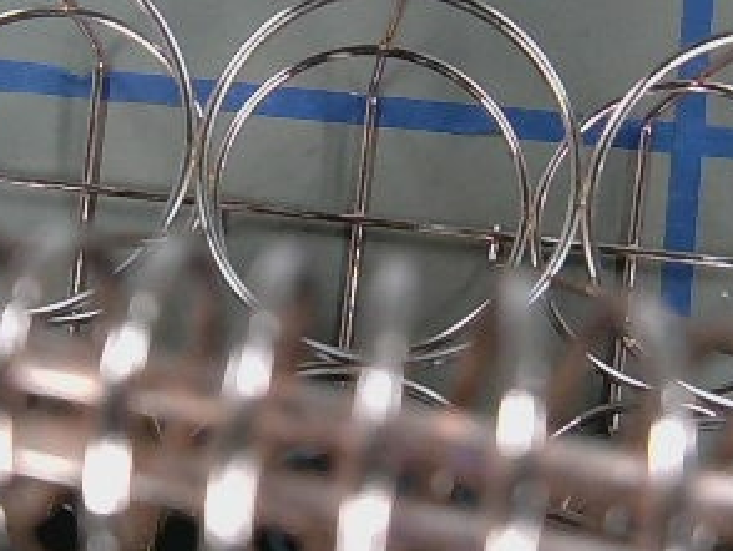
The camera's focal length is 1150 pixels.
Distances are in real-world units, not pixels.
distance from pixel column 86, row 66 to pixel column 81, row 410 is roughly 240 mm
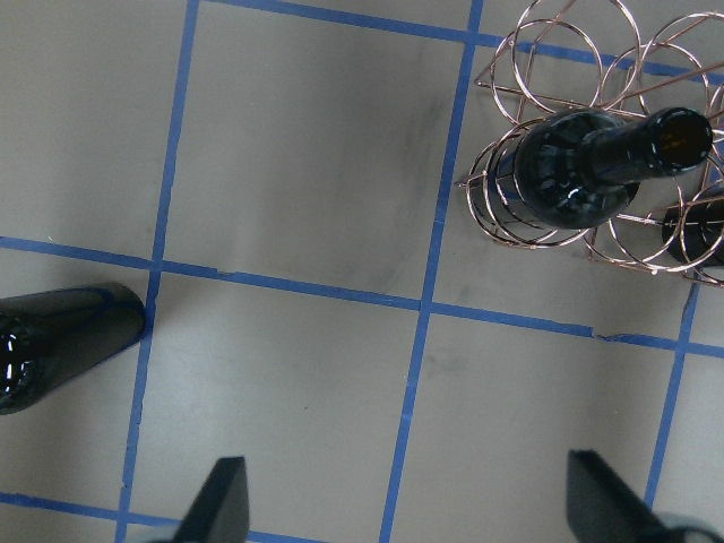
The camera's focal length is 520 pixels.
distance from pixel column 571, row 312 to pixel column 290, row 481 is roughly 301 mm
